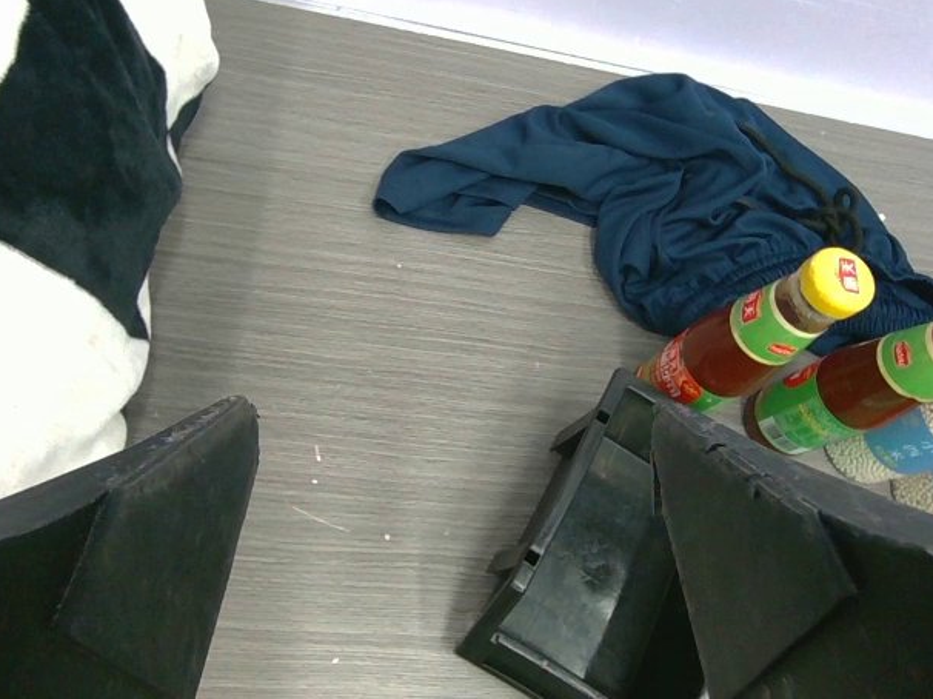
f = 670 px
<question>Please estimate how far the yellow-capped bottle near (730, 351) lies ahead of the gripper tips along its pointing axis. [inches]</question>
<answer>5.7in</answer>
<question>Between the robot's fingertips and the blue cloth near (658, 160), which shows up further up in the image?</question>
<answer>the blue cloth near (658, 160)</answer>
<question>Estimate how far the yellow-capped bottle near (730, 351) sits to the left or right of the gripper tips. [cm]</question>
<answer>14.9cm to the right</answer>
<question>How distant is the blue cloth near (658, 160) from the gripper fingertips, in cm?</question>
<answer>42.5cm</answer>
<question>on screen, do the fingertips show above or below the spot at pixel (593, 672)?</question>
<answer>above</answer>
